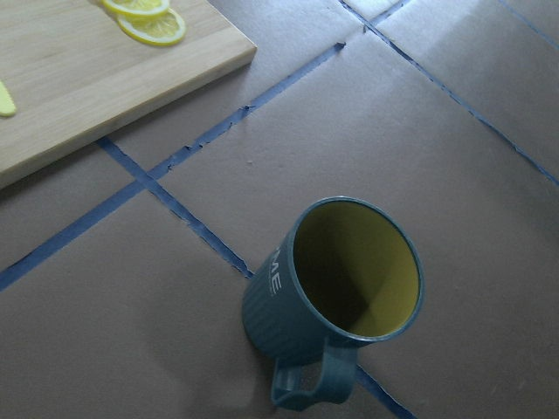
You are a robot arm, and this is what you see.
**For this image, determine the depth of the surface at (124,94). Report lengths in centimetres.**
Approximately 31.7 cm.

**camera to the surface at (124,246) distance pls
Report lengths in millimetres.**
Approximately 274 mm.

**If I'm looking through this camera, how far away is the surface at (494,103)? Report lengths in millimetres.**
Approximately 566 mm.

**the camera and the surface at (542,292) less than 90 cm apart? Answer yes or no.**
Yes.

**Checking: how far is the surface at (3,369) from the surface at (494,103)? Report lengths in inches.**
Approximately 24.2 in.

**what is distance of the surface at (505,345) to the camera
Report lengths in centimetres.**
Approximately 35.3 cm.

